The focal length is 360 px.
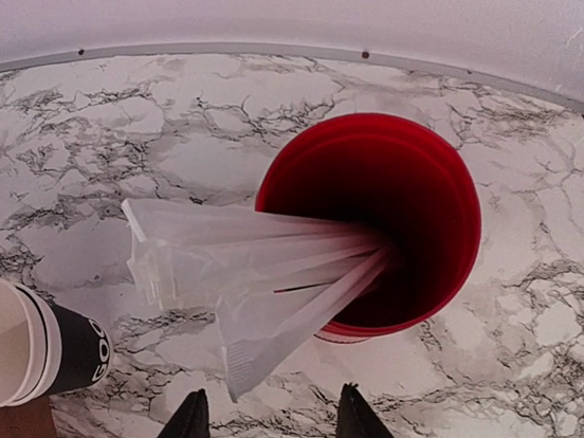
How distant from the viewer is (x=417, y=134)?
176 mm

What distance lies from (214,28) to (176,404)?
0.414 metres

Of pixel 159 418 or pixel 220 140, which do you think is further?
pixel 220 140

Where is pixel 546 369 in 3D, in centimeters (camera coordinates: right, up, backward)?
(23.2, -13.4, -25.6)

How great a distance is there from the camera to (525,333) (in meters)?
0.270

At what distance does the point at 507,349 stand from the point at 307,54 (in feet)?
1.205

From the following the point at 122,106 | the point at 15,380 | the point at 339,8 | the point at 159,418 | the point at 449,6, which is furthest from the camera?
the point at 122,106

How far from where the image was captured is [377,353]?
27.5 centimetres

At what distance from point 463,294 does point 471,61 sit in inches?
10.86

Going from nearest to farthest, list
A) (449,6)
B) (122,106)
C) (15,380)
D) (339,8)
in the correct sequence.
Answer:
1. (15,380)
2. (449,6)
3. (339,8)
4. (122,106)

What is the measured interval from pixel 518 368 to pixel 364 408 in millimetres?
269

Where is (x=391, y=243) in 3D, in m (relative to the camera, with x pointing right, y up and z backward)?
(0.077, -0.019, -0.272)

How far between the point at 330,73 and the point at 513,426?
1.291 feet

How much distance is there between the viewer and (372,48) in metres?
0.394

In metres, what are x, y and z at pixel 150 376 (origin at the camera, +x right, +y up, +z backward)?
(-0.119, -0.135, -0.276)

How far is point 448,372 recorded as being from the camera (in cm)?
26.5

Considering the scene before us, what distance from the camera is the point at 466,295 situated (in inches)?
11.28

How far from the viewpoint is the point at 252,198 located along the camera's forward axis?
330 millimetres

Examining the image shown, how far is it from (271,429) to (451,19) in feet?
1.419

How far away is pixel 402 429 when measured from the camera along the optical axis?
251 millimetres

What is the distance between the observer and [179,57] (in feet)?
1.326

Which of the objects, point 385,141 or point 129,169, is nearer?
point 385,141

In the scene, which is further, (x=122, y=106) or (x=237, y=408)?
(x=122, y=106)
